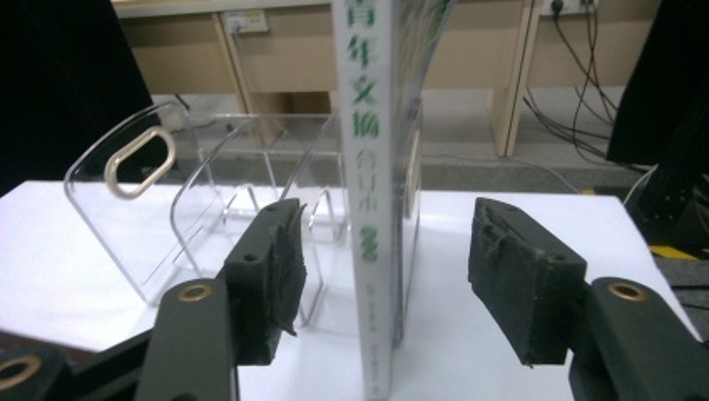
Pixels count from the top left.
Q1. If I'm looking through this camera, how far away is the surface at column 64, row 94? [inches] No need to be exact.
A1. 50 inches.

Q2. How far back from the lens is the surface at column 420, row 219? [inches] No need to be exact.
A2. 15 inches.

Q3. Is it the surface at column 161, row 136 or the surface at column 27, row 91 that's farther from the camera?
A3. The surface at column 27, row 91.

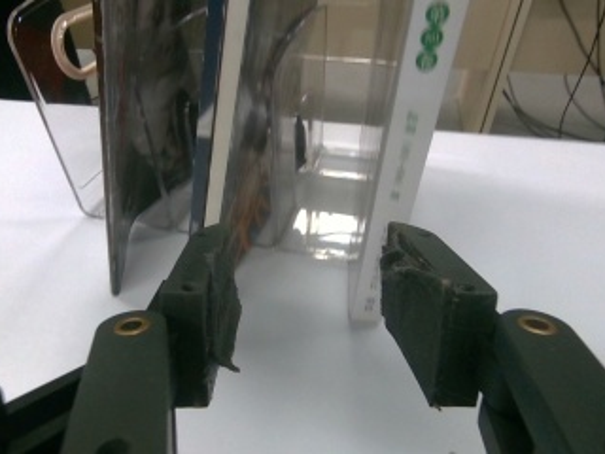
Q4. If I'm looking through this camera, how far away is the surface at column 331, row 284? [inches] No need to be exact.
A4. 10 inches.

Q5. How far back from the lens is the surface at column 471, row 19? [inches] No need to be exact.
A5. 52 inches.

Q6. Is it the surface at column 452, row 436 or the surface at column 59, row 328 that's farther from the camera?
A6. The surface at column 59, row 328.

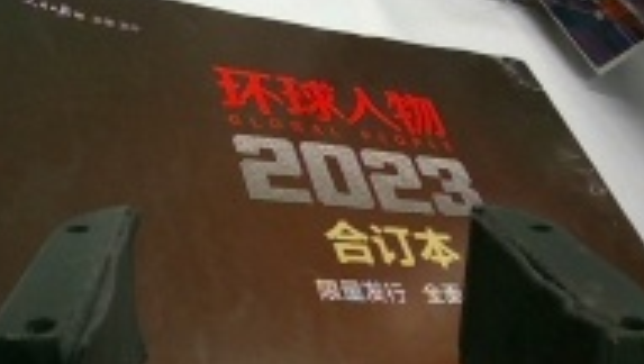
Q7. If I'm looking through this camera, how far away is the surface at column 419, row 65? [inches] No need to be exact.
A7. 10 inches.

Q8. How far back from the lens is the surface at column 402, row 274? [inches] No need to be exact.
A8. 7 inches.

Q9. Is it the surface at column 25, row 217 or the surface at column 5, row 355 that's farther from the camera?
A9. The surface at column 25, row 217.

